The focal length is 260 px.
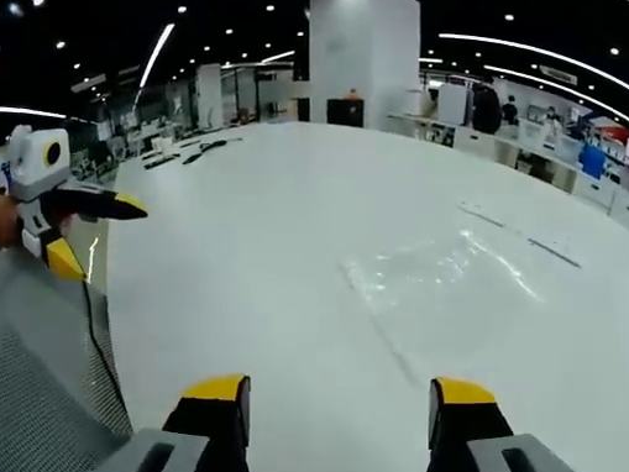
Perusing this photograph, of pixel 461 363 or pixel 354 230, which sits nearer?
pixel 461 363

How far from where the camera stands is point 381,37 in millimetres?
2187

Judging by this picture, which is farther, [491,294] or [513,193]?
[513,193]

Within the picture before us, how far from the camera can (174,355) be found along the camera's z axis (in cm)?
20.3

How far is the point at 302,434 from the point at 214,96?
22.349 ft

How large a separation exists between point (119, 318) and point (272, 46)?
669.0 centimetres

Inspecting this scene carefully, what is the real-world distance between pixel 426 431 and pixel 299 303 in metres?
0.17

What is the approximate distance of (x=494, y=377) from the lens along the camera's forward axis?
161 mm

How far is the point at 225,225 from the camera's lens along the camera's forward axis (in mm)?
414

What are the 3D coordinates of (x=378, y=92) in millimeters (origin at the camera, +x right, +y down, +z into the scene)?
(660, -1586, 2479)

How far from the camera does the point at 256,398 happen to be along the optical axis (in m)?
0.17

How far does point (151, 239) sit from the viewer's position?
0.39 meters

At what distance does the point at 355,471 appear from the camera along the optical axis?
11.8 cm

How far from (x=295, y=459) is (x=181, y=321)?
0.18 m

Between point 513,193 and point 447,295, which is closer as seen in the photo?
point 447,295

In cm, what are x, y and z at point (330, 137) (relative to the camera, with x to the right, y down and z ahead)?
(6.2, -41.9, 105.5)

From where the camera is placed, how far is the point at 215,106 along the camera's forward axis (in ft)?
18.11

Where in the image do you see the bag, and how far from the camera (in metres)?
(440, 287), 0.267 metres
